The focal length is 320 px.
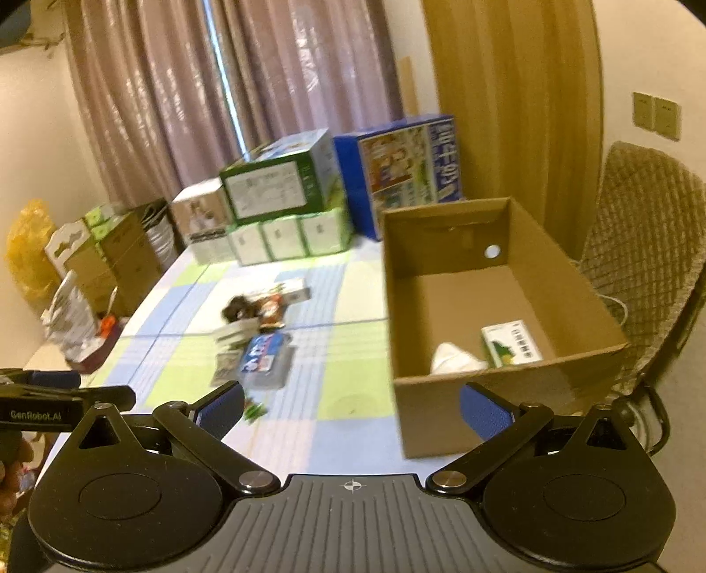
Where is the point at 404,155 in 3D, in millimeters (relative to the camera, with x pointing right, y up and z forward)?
(109, 305, 622)

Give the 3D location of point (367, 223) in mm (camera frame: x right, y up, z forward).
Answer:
(33, 170, 675)

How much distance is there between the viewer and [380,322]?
496mm

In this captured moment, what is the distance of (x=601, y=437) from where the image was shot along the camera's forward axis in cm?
6.5

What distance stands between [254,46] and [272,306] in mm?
1409

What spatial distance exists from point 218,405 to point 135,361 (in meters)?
0.57

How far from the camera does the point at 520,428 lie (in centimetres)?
7.3

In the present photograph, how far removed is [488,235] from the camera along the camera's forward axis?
50.2 cm

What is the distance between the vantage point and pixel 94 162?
57.83 inches

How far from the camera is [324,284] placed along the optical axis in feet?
1.97

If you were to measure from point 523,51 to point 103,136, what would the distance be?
7.092 feet

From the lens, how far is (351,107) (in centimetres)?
138.8

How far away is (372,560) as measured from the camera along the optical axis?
0.04 m

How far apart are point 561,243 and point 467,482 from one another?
107.0 cm

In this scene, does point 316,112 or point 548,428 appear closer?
point 548,428

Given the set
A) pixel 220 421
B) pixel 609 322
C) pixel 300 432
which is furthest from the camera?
pixel 300 432

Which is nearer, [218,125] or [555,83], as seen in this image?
[555,83]

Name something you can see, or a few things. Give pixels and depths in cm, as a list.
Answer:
- open box (498, 282): 50.6 cm
- small green-and-white carton (512, 344): 36.4 cm
